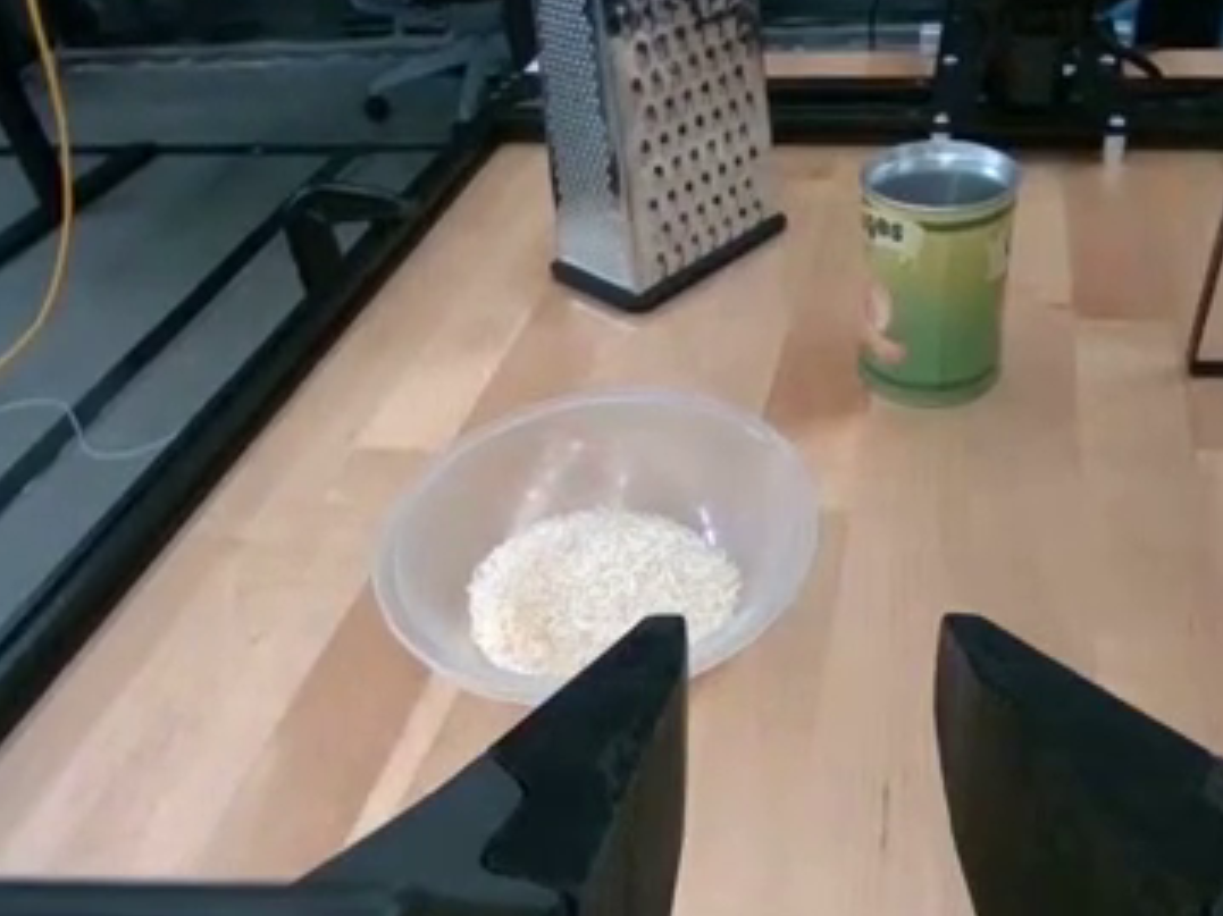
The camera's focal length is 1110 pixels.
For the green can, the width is 58 mm.
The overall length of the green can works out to 117 mm.
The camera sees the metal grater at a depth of 525 mm.
